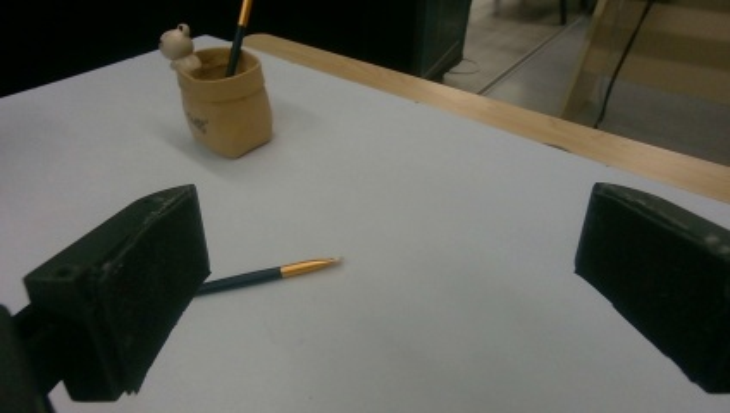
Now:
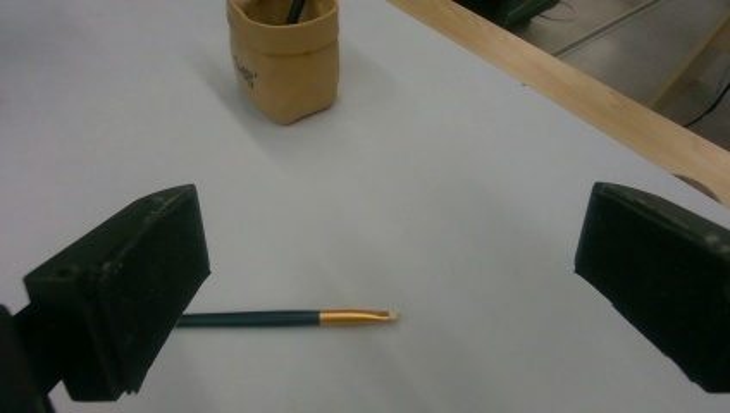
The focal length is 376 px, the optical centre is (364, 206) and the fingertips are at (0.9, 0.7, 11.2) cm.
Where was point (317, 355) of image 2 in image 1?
[284, 297]
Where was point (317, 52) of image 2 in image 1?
[251, 96]
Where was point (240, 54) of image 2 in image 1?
[191, 109]
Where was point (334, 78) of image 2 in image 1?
[268, 117]
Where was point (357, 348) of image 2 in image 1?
[315, 289]
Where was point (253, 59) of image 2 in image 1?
[203, 109]
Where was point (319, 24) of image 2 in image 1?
[248, 76]
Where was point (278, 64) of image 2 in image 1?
[222, 109]
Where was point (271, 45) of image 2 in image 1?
[215, 95]
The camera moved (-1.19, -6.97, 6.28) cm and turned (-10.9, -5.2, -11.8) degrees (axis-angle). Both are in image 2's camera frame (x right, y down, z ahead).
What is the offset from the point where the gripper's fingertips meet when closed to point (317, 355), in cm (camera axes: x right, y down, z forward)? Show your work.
Match in image 1: (284, 297)
Lens distortion: small
With the camera's turn undone = (284, 297) rotated by (10.9, 5.2, 11.8) degrees = (311, 209)
Disparity in y = 209 − 355 = -146 px
Pixels from centre = 209 − 206 = 3 px
Depth = (focal length × move down − pixels from centre × move ahead) / disparity = (376 × (-6.97) − 3 × 6.28) / (-146) = (-2620.72 − 18.84) / (-146) = -2639.56 / (-146) = 18.1 cm
Right of the camera = (x − centre x) × depth / focal length = (317 − 364) × 18.1 / 376 = -2.3 cm
Down from the camera = (y − centre y) × depth / focal length = (355 − 206) × 18.1 / 376 = 7.2 cm
Offset = (right, down, depth) − fingertips = (-2.3, 7.2, 18.1) − (0.9, 0.7, 11.2) = (-3.2, 6.5, 6.9) cm
Between the fingers? no
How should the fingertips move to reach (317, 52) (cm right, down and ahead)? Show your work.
Match in image 1: (251, 96)
Lens distortion: small
With the camera's turn undone = (251, 96) rotated by (10.9, 5.2, 11.8) degrees = (313, -3)
Disparity in y = -3 − 52 = -55 px
Pixels from centre = -3 − 206 = -209 px
Depth = (focal length × move down − pixels from centre × move ahead) / disparity = (376 × (-6.97) − (-209) × 6.28) / (-55) = (-2620.72 − (-1312.52)) / (-55) = -1308.2 / (-55) = 23.8 cm
Right of the camera = (x − centre x) × depth / focal length = (317 − 364) × 23.8 / 376 = -3.0 cm
Down from the camera = (y − centre y) × depth / focal length = (52 − 206) × 23.8 / 376 = -9.7 cm
Offset = (right, down, depth) − fingertips = (-3.0, -9.7, 23.8) − (0.9, 0.7, 11.2) = (-3.9, -10.4, 12.6) cm
Between the fingers? no
